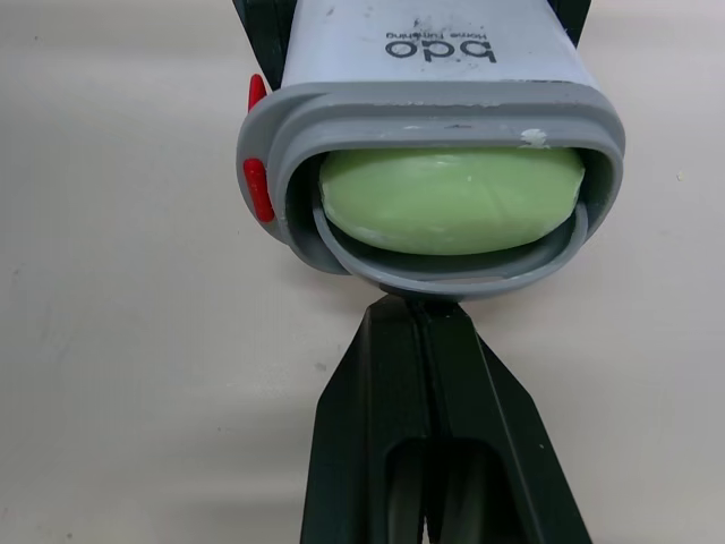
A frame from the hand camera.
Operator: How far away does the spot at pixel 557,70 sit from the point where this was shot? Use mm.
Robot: About 75 mm.
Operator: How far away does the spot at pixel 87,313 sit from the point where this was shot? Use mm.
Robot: About 118 mm.
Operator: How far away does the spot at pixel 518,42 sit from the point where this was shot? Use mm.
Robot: About 81 mm.
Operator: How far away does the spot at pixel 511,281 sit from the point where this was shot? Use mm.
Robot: About 78 mm.
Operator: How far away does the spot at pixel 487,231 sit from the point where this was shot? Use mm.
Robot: About 74 mm.
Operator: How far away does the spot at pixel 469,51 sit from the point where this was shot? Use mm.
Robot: About 79 mm.
